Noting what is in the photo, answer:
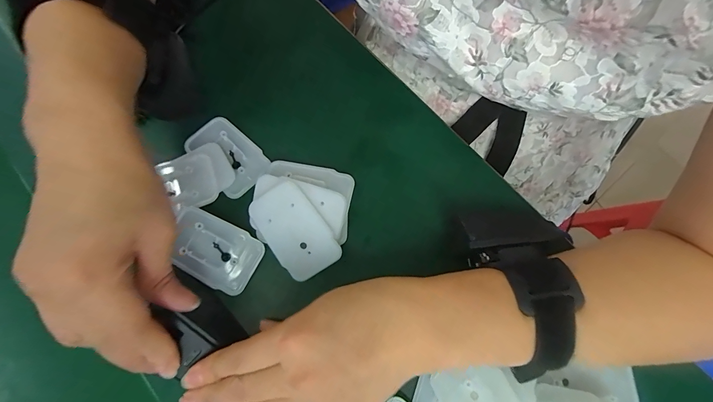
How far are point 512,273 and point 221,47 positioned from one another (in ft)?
1.056

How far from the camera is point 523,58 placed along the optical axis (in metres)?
0.200

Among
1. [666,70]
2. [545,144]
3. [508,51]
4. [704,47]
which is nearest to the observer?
[704,47]

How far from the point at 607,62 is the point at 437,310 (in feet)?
0.528

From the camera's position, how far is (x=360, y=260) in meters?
0.251

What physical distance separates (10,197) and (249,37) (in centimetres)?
187.3

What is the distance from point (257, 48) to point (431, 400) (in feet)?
1.149

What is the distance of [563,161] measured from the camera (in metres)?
0.343

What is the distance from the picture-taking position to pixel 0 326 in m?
1.325

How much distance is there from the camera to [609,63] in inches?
6.90

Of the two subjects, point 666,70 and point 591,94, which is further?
point 591,94

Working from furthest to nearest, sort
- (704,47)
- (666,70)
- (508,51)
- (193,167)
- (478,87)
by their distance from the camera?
(193,167)
(478,87)
(508,51)
(666,70)
(704,47)

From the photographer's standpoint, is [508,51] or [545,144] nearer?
[508,51]

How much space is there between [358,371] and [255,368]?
57 mm

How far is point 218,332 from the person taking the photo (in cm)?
22.7

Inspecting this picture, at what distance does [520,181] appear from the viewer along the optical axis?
0.348m

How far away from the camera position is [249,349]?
0.609ft

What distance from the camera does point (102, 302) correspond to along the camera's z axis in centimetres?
15.5

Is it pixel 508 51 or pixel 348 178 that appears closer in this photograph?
pixel 508 51

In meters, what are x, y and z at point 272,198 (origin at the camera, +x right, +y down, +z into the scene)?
(-0.061, -0.001, 0.240)

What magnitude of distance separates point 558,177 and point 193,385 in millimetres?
380

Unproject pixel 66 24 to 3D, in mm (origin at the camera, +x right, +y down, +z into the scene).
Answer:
(-154, -93, 174)

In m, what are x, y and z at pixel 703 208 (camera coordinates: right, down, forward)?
(0.198, 0.004, 0.188)
